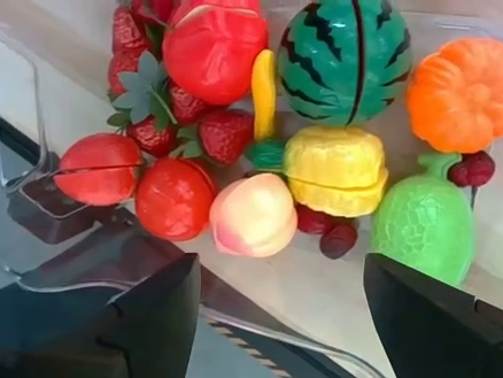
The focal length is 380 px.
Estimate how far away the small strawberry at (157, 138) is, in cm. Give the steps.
True size ≈ 2.6 cm
Endpoints: (140, 121), (171, 152)
Apparent size = √((171 − 140)² + (152 − 121)²) = 44 px
Distance from the camera = focal length × true size / apparent size = 380 × 2.6 / 44 = 22.5 cm
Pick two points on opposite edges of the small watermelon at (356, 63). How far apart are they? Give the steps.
True size ≈ 6.1 cm
Endpoints: (278, 63), (411, 63)
Apparent size = 411 − 278 = 133 px
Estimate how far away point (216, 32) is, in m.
0.173
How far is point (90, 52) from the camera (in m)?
0.262
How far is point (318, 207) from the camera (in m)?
0.198
